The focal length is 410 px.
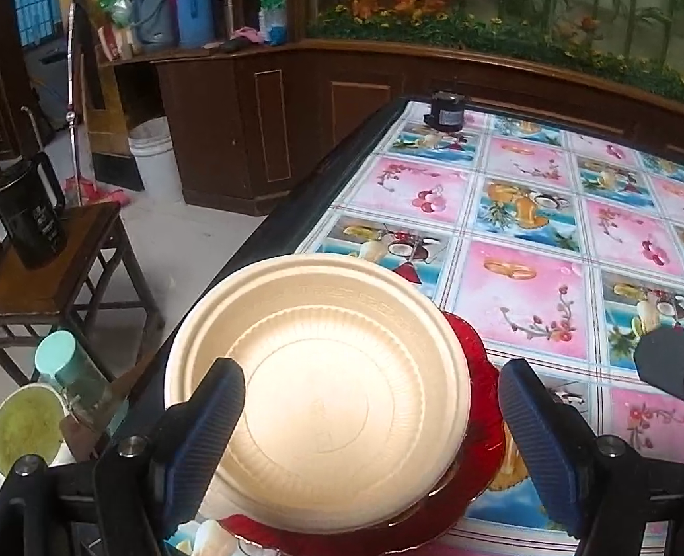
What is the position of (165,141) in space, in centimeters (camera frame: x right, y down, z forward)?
(-81.3, -60.4, 165.7)

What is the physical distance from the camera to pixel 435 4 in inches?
43.46

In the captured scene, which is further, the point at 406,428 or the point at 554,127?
the point at 554,127

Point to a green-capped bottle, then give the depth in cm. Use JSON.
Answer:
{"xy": [66, 363], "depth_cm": 36.7}

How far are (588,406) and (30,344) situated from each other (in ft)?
3.491

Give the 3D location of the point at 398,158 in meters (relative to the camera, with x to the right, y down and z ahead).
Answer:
(0.078, -0.165, 0.542)

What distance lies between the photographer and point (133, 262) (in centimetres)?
108.4

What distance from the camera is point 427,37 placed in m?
1.186

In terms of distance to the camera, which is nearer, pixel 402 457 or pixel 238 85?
pixel 402 457

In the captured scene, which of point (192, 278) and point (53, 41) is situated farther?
point (53, 41)

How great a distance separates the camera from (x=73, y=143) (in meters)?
1.607

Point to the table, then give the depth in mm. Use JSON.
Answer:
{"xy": [575, 270], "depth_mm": 361}

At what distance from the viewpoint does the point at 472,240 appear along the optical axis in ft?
1.316

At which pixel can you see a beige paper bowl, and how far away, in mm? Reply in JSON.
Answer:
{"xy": [322, 395], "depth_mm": 222}

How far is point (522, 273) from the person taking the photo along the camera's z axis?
364 mm

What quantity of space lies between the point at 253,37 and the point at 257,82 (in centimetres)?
18.5

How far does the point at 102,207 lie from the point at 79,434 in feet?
2.226

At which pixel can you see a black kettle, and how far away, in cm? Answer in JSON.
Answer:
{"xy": [32, 216], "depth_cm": 73.9}

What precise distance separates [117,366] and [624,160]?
1.406m

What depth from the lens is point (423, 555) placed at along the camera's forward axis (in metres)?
0.191

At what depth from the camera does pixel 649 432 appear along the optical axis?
227 millimetres
